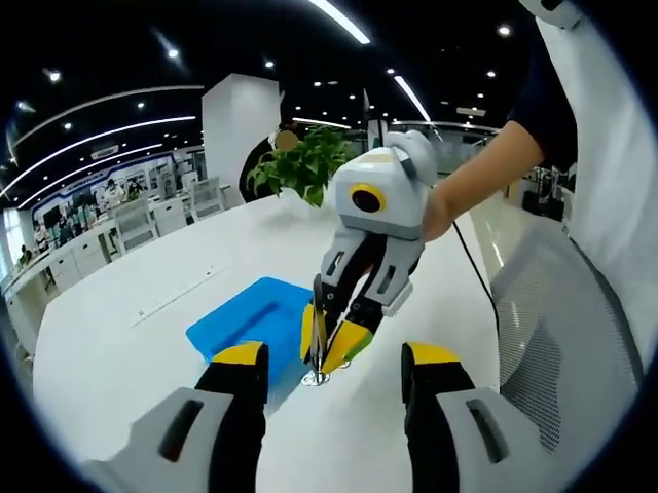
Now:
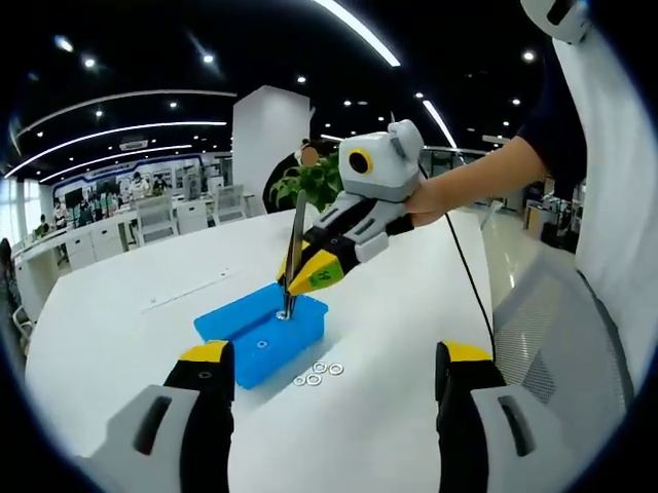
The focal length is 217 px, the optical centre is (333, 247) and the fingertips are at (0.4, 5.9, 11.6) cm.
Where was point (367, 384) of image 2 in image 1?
[376, 376]
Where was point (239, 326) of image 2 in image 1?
[233, 328]
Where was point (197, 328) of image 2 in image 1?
[190, 337]
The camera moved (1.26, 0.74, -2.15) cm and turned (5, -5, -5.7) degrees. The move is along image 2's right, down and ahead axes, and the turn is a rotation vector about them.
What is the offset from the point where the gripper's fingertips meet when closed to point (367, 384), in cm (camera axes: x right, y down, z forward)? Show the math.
Match in image 1: (376, 376)
Lens distortion: too large to triangulate
Depth by eye ≈ 22.7 cm
Right of the camera ≈ 4.2 cm
Down from the camera ≈ 17.0 cm
From the fingertips = (right, down, depth) − fingertips = (4.2, 17.0, 22.7) − (0.4, 5.9, 11.6) = (3.8, 11.1, 11.1) cm
If I closed now, would that point be between the fingertips? no
